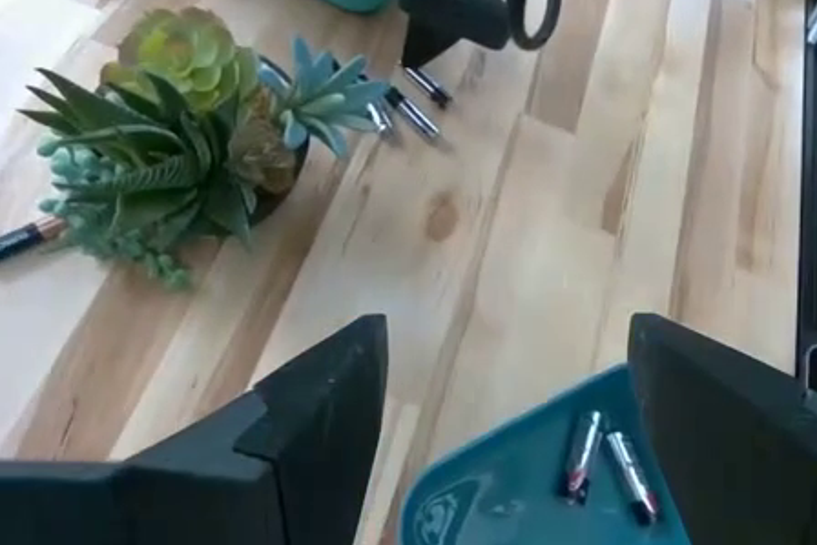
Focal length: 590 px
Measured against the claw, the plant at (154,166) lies left.
